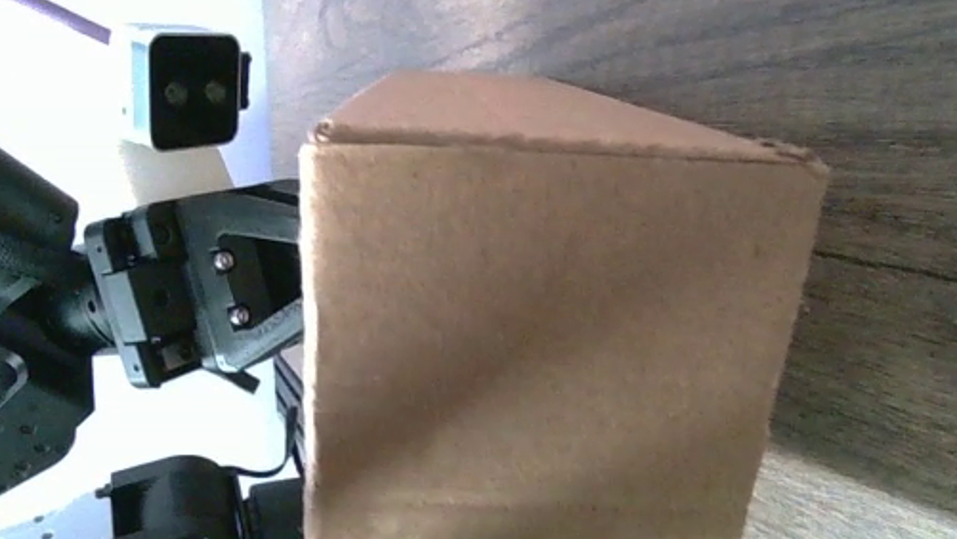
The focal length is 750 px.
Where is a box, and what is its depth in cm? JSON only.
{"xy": [554, 270], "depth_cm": 7.0}
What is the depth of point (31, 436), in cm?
34.6
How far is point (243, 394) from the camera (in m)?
0.80
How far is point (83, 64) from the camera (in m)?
0.67
